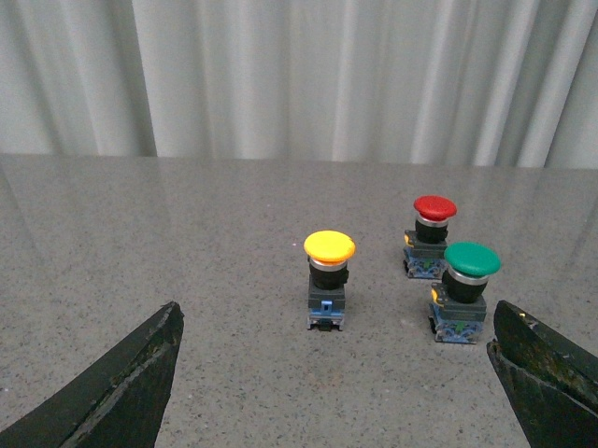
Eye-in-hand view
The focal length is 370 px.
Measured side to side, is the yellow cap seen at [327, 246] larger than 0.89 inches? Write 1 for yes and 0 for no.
1

